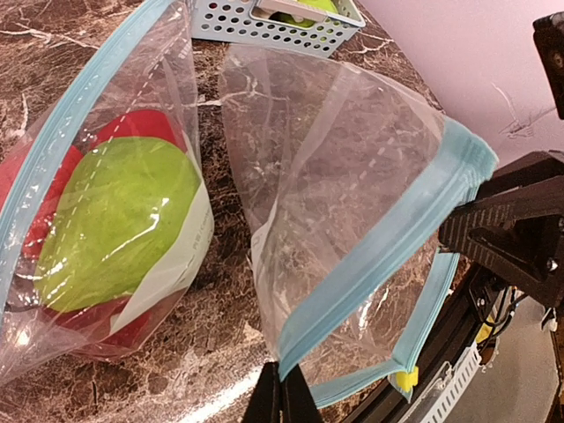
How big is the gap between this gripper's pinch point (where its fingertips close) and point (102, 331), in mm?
76

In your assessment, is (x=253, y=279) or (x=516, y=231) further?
(x=253, y=279)

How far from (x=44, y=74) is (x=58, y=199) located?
0.237m

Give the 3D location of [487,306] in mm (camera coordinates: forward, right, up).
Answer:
(360, 319, -140)

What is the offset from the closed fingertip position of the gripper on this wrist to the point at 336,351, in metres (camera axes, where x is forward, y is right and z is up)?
(0.161, 0.054, -0.073)

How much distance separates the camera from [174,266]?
11.5 cm

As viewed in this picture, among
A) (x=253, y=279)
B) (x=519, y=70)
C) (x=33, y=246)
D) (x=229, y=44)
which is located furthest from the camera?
(x=519, y=70)

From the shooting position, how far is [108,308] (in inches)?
4.12

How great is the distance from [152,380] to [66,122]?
183 mm

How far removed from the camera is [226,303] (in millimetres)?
228

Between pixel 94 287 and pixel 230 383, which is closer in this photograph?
pixel 94 287

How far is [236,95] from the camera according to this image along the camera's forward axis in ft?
0.986

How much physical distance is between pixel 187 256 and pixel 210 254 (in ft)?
0.393

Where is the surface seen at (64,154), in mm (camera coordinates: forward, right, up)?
(89, -75, 21)

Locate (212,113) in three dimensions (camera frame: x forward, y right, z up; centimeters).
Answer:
(28.0, -6.0, 9.7)

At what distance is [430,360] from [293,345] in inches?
11.80

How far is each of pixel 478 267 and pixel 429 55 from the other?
1.422 ft

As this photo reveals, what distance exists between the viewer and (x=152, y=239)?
0.107 m

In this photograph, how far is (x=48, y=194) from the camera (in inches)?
3.37

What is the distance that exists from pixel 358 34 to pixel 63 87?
46.2cm

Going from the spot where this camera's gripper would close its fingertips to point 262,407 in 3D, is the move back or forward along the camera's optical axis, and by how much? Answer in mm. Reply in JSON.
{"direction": "back", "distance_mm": 28}

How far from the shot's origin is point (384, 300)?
29.0 centimetres

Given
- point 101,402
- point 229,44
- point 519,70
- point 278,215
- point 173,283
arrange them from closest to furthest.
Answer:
point 173,283 → point 101,402 → point 278,215 → point 229,44 → point 519,70

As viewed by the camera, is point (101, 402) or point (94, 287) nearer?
point (94, 287)

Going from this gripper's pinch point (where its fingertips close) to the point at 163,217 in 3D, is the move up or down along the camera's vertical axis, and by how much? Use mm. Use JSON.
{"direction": "up", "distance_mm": 52}

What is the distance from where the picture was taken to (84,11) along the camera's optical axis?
25.3 cm

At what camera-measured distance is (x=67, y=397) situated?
15.4 cm
